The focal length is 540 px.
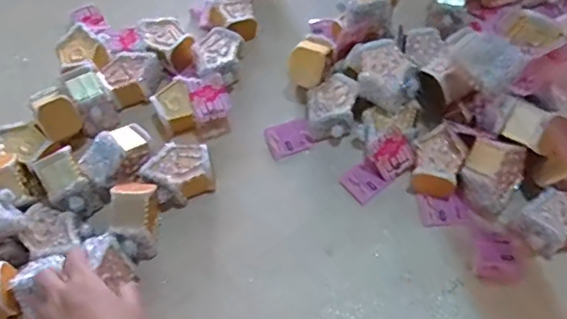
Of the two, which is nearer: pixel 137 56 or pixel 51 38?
pixel 137 56

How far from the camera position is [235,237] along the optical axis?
644mm

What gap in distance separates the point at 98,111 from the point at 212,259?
248mm

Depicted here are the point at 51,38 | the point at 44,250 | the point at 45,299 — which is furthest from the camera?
the point at 51,38

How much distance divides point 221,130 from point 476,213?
13.28 inches

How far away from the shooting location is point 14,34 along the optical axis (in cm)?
83.5

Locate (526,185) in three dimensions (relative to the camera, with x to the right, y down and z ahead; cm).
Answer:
(28.8, 3.0, 63.9)

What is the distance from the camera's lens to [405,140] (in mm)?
657

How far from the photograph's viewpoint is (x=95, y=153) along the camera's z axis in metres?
0.650

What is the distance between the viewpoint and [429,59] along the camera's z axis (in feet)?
2.303

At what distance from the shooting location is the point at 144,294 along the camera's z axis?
0.614 metres

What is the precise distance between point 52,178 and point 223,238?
0.693 ft

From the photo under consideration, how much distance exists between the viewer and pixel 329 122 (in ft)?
2.208

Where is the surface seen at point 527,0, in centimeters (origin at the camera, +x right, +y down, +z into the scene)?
(35.4, -23.1, 78.4)

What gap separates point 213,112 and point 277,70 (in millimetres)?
145

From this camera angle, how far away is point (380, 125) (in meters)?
0.673

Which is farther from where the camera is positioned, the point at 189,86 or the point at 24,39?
the point at 24,39

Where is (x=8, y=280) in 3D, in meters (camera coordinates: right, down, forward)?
(-0.280, 0.124, 0.551)

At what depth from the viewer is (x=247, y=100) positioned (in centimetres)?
74.6

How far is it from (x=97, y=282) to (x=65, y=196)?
8.36 inches

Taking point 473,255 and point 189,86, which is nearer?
point 473,255

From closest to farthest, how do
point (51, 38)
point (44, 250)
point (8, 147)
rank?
1. point (44, 250)
2. point (8, 147)
3. point (51, 38)

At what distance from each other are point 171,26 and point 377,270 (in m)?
0.431
